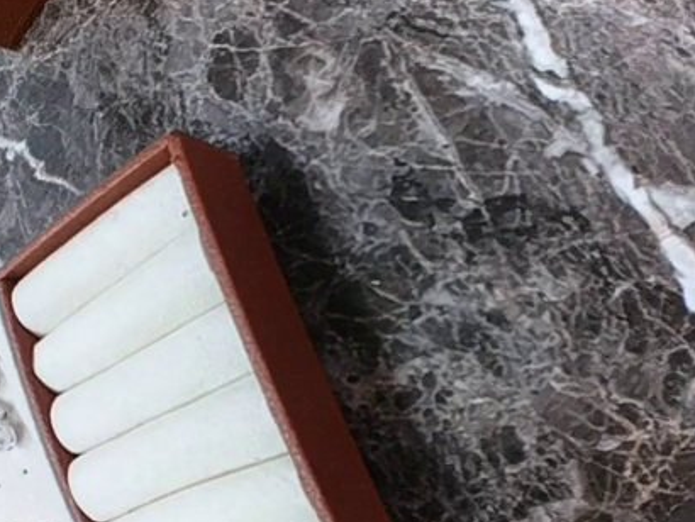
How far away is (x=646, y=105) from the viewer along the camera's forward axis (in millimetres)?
101

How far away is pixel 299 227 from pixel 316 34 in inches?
1.75

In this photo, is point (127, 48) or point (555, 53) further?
point (127, 48)

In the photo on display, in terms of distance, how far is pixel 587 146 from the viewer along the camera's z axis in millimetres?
104

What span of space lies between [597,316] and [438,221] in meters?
0.036

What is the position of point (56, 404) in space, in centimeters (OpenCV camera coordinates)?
(-6.6, 3.1, 11.7)

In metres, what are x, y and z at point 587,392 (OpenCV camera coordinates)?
(0.045, 0.024, 0.101)

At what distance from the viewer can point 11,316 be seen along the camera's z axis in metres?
0.122

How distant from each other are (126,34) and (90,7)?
22 mm

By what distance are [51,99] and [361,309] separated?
0.114 metres

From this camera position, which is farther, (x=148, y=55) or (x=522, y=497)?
(x=148, y=55)

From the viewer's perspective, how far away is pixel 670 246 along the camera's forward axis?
0.321ft

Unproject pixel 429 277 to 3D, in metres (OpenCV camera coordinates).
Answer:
(0.016, 0.003, 0.113)

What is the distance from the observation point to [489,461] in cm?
10.6

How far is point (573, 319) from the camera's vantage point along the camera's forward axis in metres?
0.103

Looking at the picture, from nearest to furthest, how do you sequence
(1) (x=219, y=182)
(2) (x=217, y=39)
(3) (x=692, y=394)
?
(3) (x=692, y=394)
(1) (x=219, y=182)
(2) (x=217, y=39)

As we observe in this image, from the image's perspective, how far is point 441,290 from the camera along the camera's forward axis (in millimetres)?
112

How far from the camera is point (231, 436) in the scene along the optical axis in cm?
10.1

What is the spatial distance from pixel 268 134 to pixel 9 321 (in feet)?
0.246

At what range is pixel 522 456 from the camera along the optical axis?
104 millimetres

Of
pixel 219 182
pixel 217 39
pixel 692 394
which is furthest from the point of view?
pixel 217 39

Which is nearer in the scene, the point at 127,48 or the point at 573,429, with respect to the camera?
the point at 573,429
